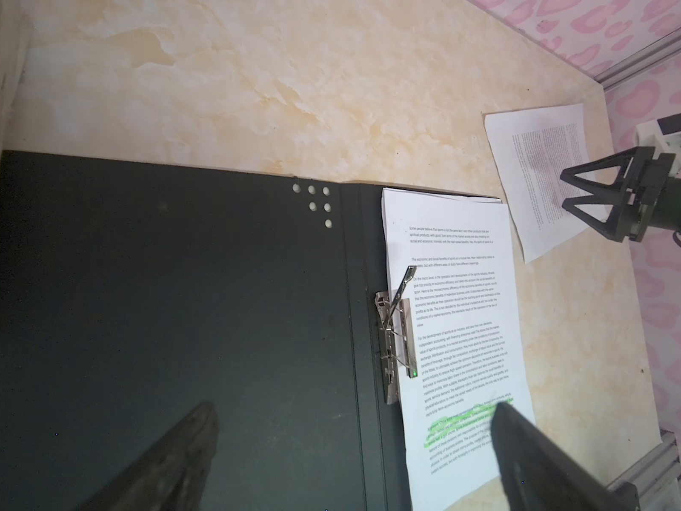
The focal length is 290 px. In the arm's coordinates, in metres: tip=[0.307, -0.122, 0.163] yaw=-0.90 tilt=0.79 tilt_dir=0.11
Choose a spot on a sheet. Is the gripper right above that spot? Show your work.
Sheet: pixel (448, 235)
Going straight down, the gripper lands at: (256, 358)
Error right in the picture ≈ 0.210 m
Error up in the picture ≈ 0.115 m
Picture right, in the arm's axes = (cos(yaw), sin(yaw)) = (cos(-0.90), sin(-0.90)) = (0.622, -0.783)
Picture up, in the arm's axes = (-sin(yaw), cos(yaw)) = (0.783, 0.622)
Move = error right × picture right + error up × picture up = 0.210 × (0.622, -0.783) + 0.115 × (0.783, 0.622) = (0.221, -0.093) m
New position = tip + move = (0.307, -0.122) + (0.221, -0.093) = (0.528, -0.215) m
Length of the move = √(0.221² + (-0.093)²) = 0.240 m
Lined up (within 0.02 m)? 0.240 ≥ 0.02, so no
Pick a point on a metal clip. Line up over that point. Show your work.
Metal clip: pixel (397, 307)
Going straight down, the gripper lands at: (256, 358)
Error right in the picture ≈ 0.125 m
Error up in the picture ≈ 0.036 m
Picture right, in the arm's axes = (cos(yaw), sin(yaw)) = (cos(-0.90), sin(-0.90)) = (0.622, -0.783)
Picture up, in the arm's axes = (-sin(yaw), cos(yaw)) = (0.783, 0.622)
Move = error right × picture right + error up × picture up = 0.125 × (0.622, -0.783) + 0.036 × (0.783, 0.622) = (0.106, -0.075) m
New position = tip + move = (0.307, -0.122) + (0.106, -0.075) = (0.413, -0.197) m
Length of the move = √(0.106² + (-0.075)²) = 0.130 m
Already lined up (within 0.02 m)? 0.130 ≥ 0.02, so no
